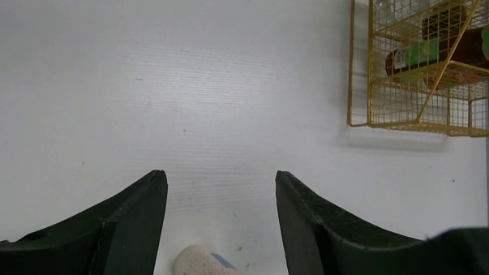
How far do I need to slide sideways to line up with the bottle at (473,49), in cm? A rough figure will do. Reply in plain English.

Measured left/right from the fingertips, the bottle at (473,49) sits 30 cm right.

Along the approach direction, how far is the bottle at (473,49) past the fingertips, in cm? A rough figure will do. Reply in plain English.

Only counting the approach direction, the bottle at (473,49) is forward of the fingertip plane by 25 cm.

